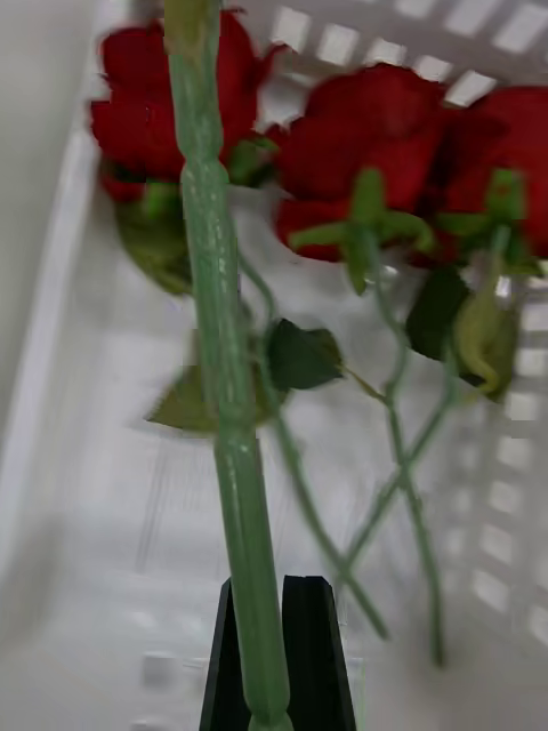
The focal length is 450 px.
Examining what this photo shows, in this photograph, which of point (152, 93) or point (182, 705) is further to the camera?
point (182, 705)

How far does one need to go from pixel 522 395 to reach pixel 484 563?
0.305 ft

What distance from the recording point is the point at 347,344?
243 mm

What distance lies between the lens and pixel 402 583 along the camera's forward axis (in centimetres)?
24.5

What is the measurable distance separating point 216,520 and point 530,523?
0.16 m

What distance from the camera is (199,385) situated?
0.22 metres

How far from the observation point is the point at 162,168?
18.4 centimetres

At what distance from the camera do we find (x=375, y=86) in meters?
0.17

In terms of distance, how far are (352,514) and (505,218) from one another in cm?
16.2

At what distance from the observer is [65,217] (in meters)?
0.20

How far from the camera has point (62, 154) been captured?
23.3 centimetres

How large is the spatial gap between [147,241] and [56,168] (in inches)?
2.59

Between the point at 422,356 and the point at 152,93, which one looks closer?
the point at 152,93

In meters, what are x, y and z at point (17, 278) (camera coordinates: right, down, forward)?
(-0.129, -0.046, 0.229)

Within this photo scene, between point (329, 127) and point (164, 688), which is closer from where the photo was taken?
point (329, 127)

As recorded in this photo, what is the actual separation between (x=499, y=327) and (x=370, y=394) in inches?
2.99

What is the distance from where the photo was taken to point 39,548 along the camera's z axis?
0.717ft

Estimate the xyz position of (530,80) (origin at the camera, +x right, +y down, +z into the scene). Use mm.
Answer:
(124, -135, 210)

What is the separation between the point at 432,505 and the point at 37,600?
21.1 cm

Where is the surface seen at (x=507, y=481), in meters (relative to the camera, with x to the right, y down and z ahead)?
(0.129, 0.062, 0.241)

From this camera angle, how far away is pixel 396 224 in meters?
0.20
